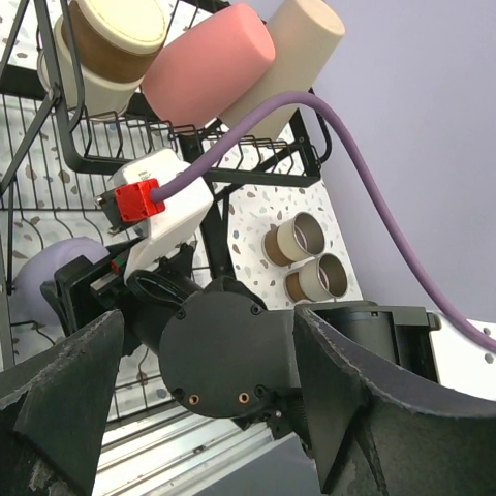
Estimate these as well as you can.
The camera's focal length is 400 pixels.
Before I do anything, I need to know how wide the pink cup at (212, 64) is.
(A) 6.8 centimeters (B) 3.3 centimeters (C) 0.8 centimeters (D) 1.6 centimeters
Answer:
A
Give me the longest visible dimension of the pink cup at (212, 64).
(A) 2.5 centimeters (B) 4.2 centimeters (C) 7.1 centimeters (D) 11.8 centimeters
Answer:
D
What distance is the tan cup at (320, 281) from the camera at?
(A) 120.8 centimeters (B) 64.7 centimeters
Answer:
B
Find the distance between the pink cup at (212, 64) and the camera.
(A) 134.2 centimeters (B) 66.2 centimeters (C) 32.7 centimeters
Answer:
C
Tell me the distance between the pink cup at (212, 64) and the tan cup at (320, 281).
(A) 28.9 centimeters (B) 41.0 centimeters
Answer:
B
